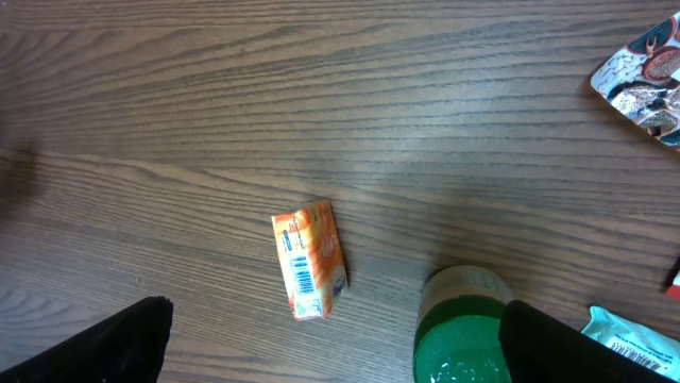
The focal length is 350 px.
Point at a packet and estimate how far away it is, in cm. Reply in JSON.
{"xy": [648, 347], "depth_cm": 20.2}
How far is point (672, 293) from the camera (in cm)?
20.8
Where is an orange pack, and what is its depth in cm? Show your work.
Position in the image: (308, 245)
Endpoints: (300, 210), (324, 317)
Apparent span = sqrt((324 - 300)**2 + (317 - 210)**2) = 110 px
True span ~ 7.2 cm
Distance from the camera = focal length * true span / apparent span = 350 * 7.2 / 110 = 22.9 cm
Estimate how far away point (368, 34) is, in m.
0.25
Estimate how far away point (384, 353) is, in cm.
27.1
